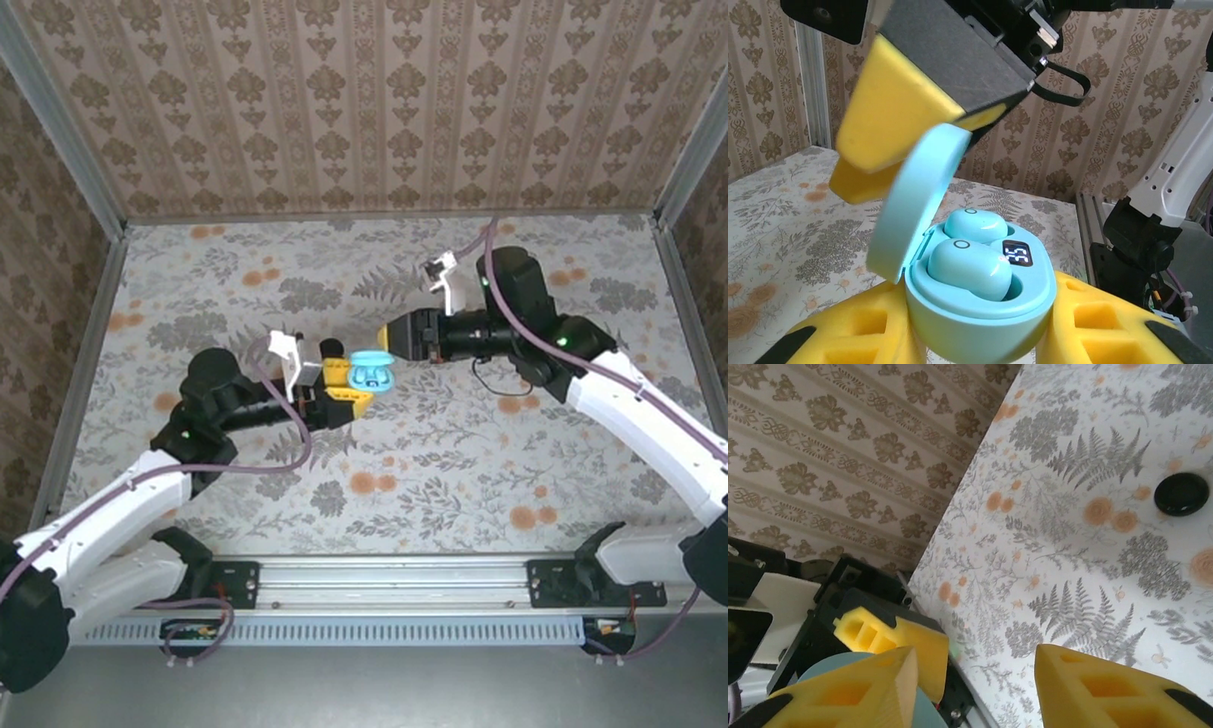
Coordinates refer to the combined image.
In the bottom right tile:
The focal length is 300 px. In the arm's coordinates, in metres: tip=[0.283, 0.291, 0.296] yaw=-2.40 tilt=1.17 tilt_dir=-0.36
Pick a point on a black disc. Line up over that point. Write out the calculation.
Black disc: pixel (1181, 493)
Where the gripper would land: (1206, 692)
Gap right in the picture ~ 0.049 m, after correcting for the viewing angle (in raw pixels, the point is left of the landing spot)
Gap up in the picture ~ 0.183 m
Picture right, in the arm's axes = (cos(yaw), sin(yaw)) = (cos(-2.40), sin(-2.40)) = (-0.737, -0.675)
Picture up, in the arm's axes = (-sin(yaw), cos(yaw)) = (0.675, -0.737)
Move = gap right * picture right + gap up * picture up = 0.049 * (-0.737, -0.675) + 0.183 * (0.675, -0.737) = (0.087, -0.168) m
New position = tip + move = (0.283, 0.291) + (0.087, -0.168) = (0.370, 0.123) m
Length of the move = sqrt(0.087**2 + (-0.168)**2) = 0.189 m
Lined up to begin with (within 0.02 m)? 0.189 >= 0.02, so no
